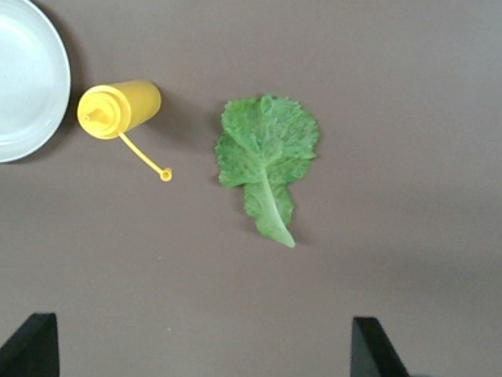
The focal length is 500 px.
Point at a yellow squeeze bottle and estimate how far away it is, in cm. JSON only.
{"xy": [114, 108], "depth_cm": 43.9}
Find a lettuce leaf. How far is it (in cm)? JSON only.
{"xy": [269, 137], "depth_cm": 56.4}
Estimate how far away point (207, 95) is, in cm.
57.5
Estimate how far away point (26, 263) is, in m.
0.627
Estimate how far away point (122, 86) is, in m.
0.472
